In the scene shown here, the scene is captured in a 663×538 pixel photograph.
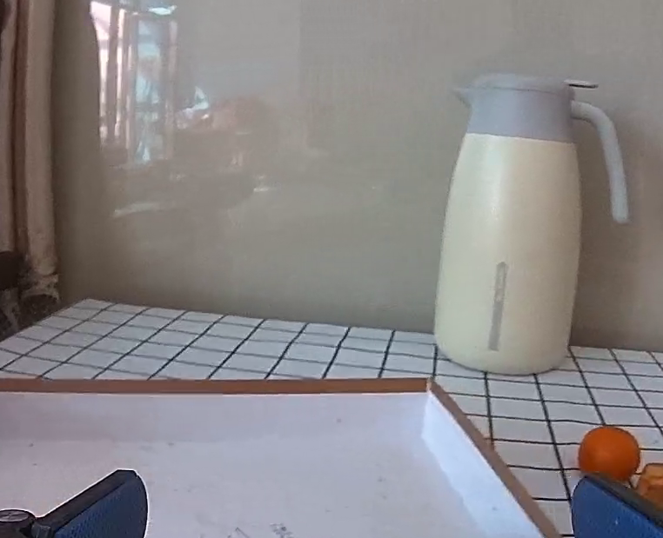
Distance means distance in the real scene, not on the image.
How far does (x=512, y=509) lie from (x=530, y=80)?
383 mm

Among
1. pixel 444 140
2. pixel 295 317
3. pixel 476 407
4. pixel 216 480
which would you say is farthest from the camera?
pixel 295 317

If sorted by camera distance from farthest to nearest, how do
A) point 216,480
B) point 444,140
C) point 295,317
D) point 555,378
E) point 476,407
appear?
point 295,317, point 444,140, point 555,378, point 476,407, point 216,480

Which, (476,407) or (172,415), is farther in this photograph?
(476,407)

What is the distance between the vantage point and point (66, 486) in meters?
0.356

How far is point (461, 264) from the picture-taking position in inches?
22.97

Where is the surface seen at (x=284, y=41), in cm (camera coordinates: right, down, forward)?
(-5.5, -25.7, 70.4)

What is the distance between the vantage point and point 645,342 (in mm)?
681

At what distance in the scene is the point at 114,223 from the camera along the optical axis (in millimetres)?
782

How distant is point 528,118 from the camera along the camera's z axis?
0.544m

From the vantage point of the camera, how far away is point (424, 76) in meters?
0.682

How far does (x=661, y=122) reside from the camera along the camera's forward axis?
0.638 meters

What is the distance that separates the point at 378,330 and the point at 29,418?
1.284ft

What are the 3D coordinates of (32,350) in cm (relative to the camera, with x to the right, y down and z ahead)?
(-29.2, 7.5, 58.5)

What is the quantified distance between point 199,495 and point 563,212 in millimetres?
393

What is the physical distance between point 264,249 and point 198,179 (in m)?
0.114

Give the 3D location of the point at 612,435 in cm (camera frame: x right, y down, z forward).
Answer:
(18.3, 10.6, 38.8)

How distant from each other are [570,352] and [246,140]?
425mm

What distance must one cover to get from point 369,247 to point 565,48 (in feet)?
1.024

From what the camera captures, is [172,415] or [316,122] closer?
[172,415]

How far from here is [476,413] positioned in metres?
0.500

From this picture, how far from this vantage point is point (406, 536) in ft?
1.089
